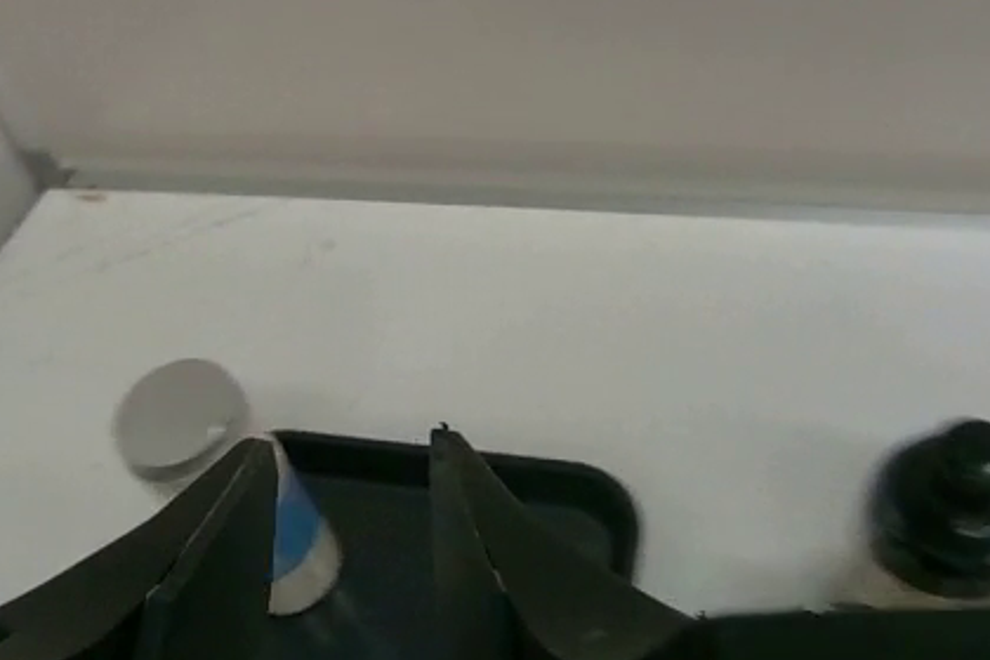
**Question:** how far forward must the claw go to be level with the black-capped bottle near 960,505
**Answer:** Approximately 74 mm.

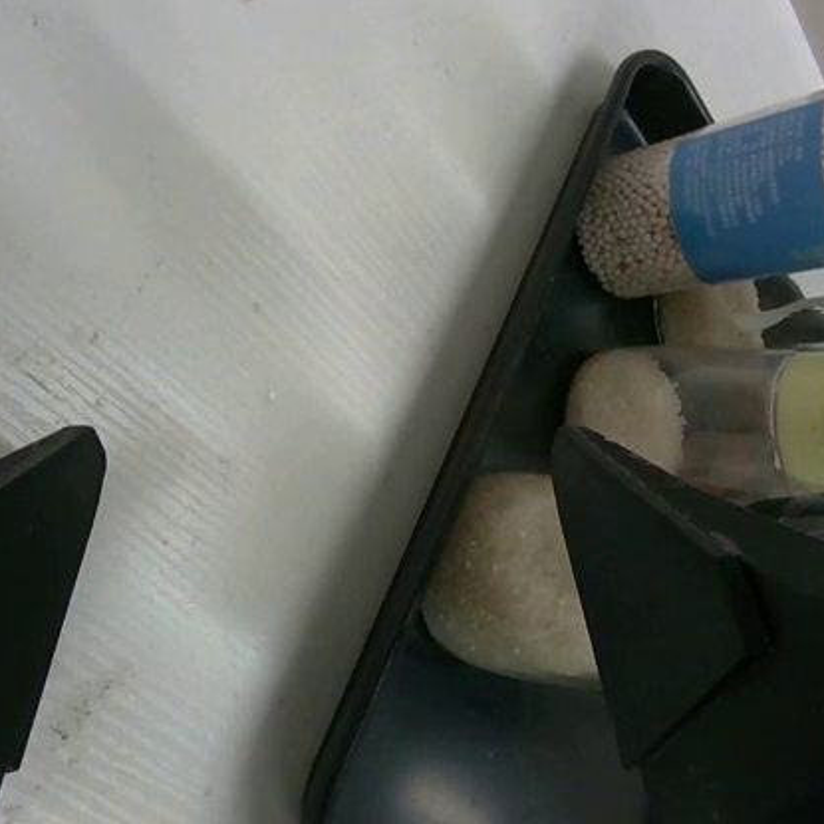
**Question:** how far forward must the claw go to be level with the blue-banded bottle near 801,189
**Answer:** Approximately 113 mm.

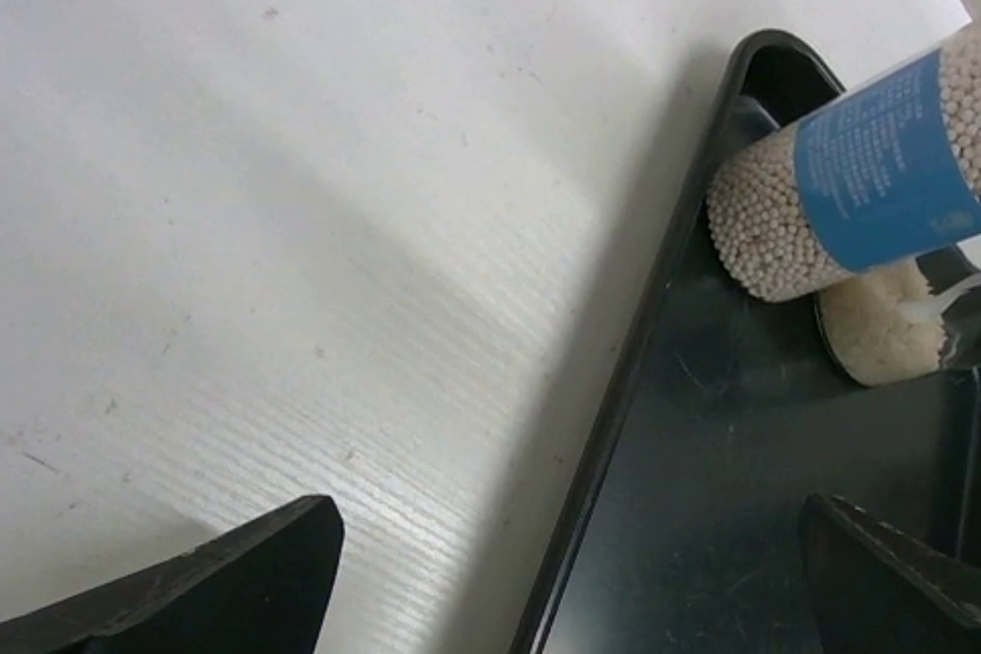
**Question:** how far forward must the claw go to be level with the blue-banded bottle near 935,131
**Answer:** Approximately 122 mm.

